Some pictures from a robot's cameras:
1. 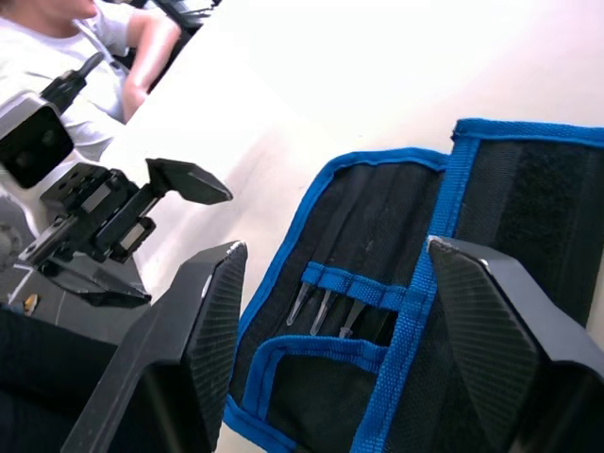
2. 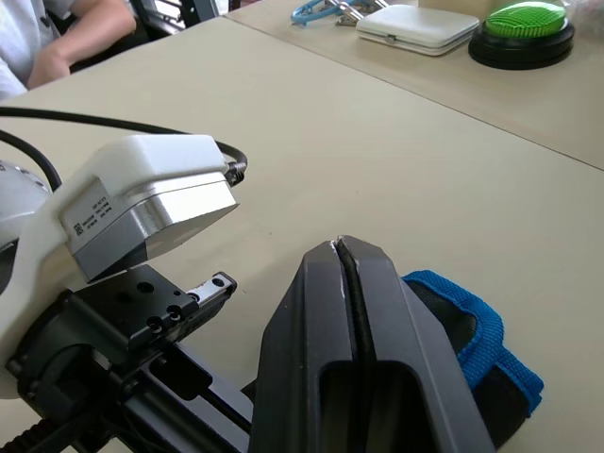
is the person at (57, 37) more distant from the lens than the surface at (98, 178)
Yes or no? yes
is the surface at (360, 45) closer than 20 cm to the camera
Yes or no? no
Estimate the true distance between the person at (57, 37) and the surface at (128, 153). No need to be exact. As the crow flies, the person at (57, 37) to the surface at (128, 153) is 94 cm.
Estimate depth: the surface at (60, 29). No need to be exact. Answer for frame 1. In camera coordinates, the surface at (60, 29) has a depth of 86 cm.
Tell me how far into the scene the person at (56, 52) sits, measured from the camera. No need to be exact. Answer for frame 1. The person at (56, 52) sits 85 cm from the camera.
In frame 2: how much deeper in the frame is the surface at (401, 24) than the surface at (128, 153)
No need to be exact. Along the viewing axis, the surface at (401, 24) lies beyond the surface at (128, 153) by 29 cm.
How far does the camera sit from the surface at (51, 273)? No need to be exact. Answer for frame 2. The surface at (51, 273) sits 11 cm from the camera.
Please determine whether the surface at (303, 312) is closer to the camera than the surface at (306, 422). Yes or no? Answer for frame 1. no
